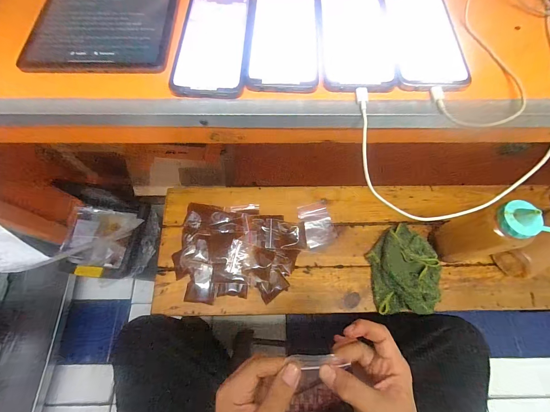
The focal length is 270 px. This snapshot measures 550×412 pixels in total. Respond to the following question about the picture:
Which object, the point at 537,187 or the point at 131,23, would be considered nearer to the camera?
the point at 131,23

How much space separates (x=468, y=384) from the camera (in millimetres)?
480

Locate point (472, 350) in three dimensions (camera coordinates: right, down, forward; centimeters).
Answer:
(35.6, 26.0, 49.6)

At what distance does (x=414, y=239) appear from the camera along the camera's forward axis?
0.592 meters

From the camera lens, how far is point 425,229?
24.95 inches

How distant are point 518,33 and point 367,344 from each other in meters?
0.426

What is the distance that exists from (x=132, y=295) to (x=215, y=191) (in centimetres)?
64.8

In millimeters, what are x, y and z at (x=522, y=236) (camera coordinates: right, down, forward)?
(373, 45, 409)

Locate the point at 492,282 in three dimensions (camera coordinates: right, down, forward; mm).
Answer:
(469, 165, 589)

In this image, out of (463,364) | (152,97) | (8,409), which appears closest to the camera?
(152,97)

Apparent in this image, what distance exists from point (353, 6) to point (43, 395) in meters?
1.254

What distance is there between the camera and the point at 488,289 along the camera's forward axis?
59.0cm

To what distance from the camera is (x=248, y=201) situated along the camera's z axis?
655mm

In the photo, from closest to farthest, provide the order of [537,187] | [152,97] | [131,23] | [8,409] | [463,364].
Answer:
1. [152,97]
2. [131,23]
3. [463,364]
4. [537,187]
5. [8,409]

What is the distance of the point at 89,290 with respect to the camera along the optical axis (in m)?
0.988

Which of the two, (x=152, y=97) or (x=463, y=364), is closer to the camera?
(x=152, y=97)

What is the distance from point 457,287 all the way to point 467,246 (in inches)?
5.07

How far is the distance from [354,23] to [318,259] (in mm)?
448

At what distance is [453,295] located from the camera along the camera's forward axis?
59.5 centimetres

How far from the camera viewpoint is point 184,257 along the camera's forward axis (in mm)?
596

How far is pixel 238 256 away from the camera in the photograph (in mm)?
579

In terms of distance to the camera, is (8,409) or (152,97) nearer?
(152,97)

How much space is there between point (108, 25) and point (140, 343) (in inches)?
20.28
